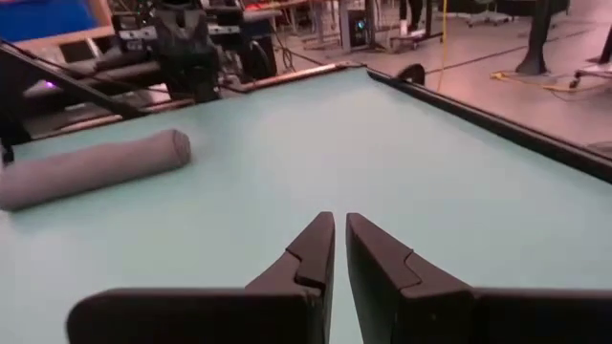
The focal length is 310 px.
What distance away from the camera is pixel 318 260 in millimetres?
69

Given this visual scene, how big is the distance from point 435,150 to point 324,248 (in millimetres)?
388

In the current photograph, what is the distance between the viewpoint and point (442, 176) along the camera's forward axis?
36.7 cm

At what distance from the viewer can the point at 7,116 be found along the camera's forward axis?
64.5cm

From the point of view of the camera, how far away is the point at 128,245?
34.2cm

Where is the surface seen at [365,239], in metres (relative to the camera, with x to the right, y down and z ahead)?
(0.016, 0.018, 0.083)

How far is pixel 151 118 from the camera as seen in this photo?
0.70m

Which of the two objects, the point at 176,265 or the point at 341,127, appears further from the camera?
the point at 341,127

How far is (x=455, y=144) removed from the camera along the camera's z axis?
0.42 metres

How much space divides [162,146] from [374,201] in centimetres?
32.5

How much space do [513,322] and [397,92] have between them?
661 millimetres

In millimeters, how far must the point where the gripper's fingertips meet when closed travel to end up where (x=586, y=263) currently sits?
252

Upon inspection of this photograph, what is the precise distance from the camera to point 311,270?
0.210 ft

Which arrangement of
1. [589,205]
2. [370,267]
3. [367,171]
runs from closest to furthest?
[370,267] → [589,205] → [367,171]

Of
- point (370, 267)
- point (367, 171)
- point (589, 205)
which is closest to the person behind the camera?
point (370, 267)

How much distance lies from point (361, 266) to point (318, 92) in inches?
26.31

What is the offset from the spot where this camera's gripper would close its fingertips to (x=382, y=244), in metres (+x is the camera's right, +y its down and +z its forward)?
(0.009, 0.000, -0.031)

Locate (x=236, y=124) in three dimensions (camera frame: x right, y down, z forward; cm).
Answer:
(-14.1, -9.7, 61.9)

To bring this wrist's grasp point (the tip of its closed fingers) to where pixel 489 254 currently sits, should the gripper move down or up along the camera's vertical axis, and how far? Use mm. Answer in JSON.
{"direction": "down", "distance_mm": 51}

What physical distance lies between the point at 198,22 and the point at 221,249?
38.4 cm

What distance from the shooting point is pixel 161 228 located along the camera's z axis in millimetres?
359

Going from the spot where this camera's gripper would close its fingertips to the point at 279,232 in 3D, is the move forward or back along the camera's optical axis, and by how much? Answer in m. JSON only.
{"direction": "forward", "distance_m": 0.215}

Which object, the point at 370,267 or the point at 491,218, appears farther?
the point at 491,218

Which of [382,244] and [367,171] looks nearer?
[382,244]

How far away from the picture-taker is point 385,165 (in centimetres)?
40.5

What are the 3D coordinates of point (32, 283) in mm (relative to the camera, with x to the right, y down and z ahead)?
(-280, 113, 311)

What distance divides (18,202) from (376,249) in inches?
21.46
